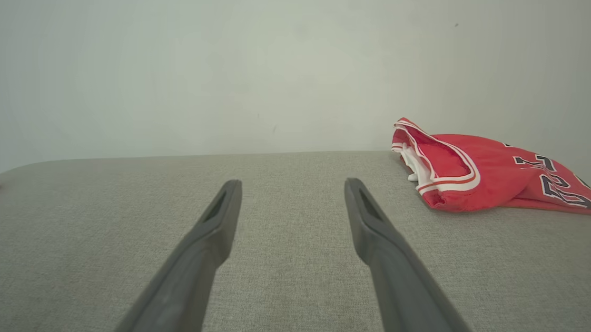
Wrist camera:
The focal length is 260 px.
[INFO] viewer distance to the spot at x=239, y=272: 22.8 cm.
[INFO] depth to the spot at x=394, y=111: 58.7 cm.
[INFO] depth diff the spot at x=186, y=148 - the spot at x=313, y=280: 46.6 cm.
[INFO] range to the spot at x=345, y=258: 23.4 cm.
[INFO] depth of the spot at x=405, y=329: 5.5 cm.
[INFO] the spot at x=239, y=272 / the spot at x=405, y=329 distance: 19.7 cm.
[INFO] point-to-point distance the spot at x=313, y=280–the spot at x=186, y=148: 57.1 cm.
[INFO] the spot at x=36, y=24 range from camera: 60.0 cm.
